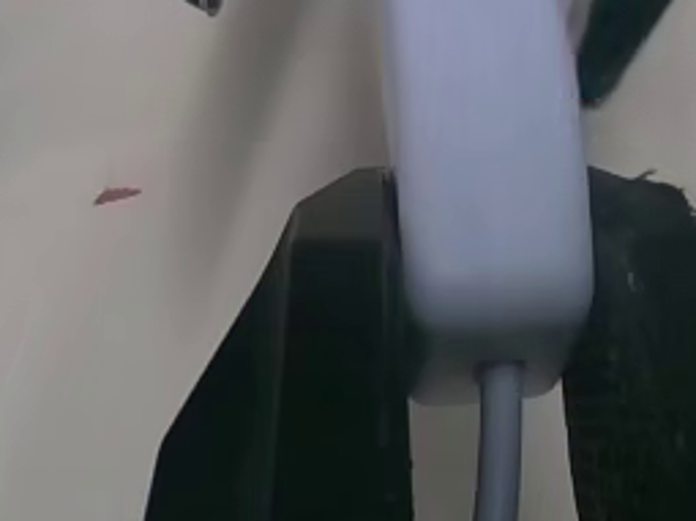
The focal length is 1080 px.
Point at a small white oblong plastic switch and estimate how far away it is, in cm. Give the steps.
Location: (470, 17)
Opposite edges: (385, 87), (572, 65)
Apparent size = √((572 − 385)² + (87 − 65)²) = 188 px
Real size ≈ 1.4 cm
Depth = focal length × real size ÷ apparent size = 1080 × 1.4 ÷ 188 = 8.0 cm
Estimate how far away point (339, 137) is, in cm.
17.1
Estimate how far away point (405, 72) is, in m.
0.08
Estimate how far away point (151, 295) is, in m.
0.16
